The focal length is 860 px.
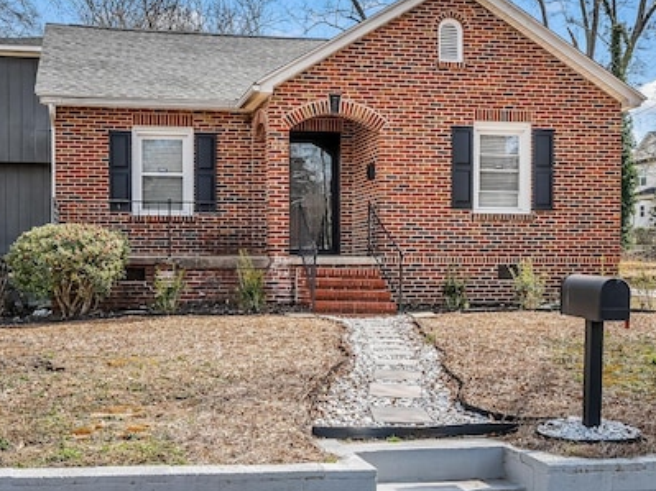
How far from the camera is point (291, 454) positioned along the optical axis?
530 cm

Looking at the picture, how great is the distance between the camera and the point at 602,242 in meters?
14.3

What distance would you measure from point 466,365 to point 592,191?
6.78m

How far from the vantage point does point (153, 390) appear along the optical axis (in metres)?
7.19

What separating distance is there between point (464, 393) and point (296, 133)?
29.9ft

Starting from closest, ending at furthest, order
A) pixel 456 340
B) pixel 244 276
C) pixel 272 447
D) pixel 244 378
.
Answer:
pixel 272 447, pixel 244 378, pixel 456 340, pixel 244 276

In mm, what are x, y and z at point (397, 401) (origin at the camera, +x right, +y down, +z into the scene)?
(577, 1311, 7274)

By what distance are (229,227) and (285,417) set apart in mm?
8761

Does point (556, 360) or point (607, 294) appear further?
point (556, 360)

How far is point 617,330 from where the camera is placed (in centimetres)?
1041

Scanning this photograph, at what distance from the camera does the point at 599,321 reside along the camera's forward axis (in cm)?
561

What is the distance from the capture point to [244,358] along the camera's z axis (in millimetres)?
8534

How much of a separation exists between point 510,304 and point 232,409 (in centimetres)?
819

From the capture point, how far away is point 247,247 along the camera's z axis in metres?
14.9

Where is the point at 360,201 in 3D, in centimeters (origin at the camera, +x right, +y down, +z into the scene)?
(56, -77, 1479)

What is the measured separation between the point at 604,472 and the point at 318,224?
11948 millimetres

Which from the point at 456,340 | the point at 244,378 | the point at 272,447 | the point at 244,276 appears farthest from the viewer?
the point at 244,276

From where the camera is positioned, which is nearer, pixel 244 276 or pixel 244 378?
pixel 244 378

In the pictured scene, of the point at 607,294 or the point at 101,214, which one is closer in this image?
the point at 607,294

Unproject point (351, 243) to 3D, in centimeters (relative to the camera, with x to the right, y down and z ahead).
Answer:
(41, -3, 1530)

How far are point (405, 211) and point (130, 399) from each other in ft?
24.4

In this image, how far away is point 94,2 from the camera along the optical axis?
110 ft

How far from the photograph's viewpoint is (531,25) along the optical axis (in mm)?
13672
